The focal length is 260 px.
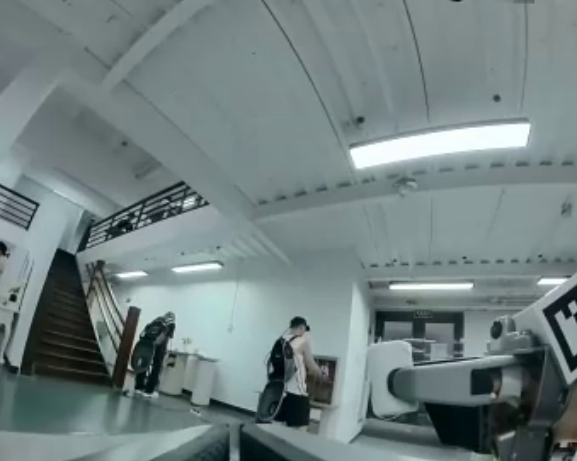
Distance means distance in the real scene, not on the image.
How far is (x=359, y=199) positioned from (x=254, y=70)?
146.7cm

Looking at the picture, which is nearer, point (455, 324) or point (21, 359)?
point (21, 359)

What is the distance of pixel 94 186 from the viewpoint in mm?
5971

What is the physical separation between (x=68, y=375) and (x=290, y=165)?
12.538 feet

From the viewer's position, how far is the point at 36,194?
4941mm

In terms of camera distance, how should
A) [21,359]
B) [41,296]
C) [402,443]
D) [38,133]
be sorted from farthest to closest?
[38,133] > [402,443] > [41,296] > [21,359]

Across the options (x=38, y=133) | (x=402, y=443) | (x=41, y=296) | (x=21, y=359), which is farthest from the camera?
(x=38, y=133)

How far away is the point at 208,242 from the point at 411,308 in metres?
4.467

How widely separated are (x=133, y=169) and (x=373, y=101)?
733.2cm

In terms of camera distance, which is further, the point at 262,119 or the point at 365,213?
the point at 365,213

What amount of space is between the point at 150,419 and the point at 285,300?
2468 millimetres

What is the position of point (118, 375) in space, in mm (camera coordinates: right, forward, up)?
(-2383, 2710, -1969)

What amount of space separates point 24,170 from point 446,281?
932.6cm

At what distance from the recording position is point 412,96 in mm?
1813

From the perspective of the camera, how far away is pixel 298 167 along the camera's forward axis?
257.9 centimetres

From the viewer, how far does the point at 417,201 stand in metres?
2.784

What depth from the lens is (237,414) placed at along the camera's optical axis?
284.4cm

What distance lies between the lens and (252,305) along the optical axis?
3.917 metres

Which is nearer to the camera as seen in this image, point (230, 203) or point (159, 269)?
point (230, 203)

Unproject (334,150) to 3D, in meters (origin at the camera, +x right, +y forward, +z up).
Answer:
(0.409, 2.364, 0.708)

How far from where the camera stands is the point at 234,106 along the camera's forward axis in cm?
202.8

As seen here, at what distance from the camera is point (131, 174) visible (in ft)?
22.556

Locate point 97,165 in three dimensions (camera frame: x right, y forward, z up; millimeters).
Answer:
(-5031, 6009, 2073)
